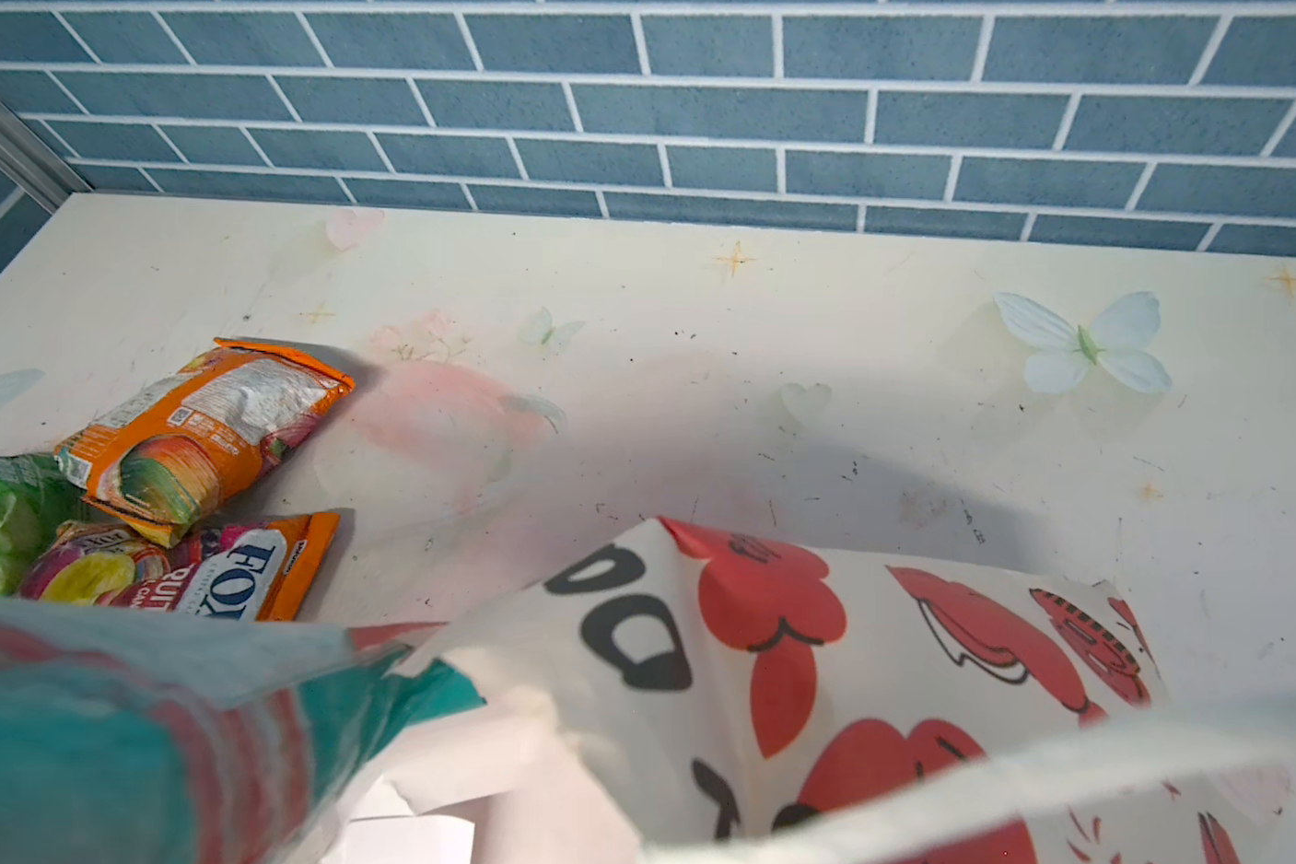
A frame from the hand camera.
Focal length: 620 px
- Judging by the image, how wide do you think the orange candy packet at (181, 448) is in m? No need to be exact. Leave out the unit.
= 0.09
